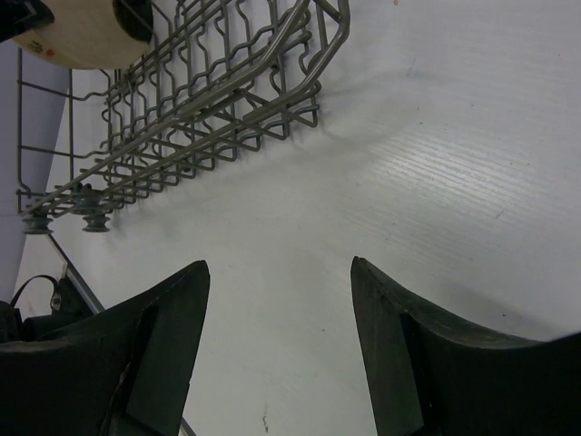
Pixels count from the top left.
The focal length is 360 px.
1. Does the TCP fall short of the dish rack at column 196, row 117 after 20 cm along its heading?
no
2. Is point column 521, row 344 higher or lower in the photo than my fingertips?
lower
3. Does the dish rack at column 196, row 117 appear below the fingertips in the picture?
no
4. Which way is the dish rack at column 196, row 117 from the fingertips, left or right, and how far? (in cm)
5.2 cm to the left
